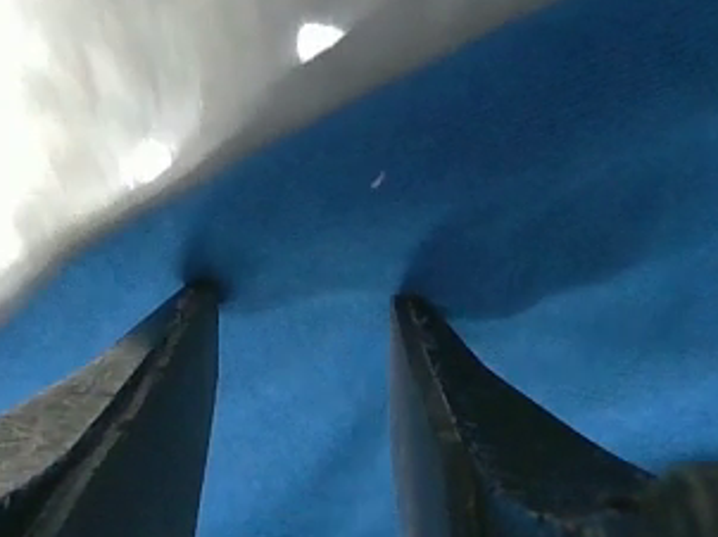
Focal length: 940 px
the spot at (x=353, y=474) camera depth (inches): 7.3
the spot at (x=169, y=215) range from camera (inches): 5.5
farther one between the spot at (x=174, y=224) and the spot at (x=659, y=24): spot at (x=174, y=224)
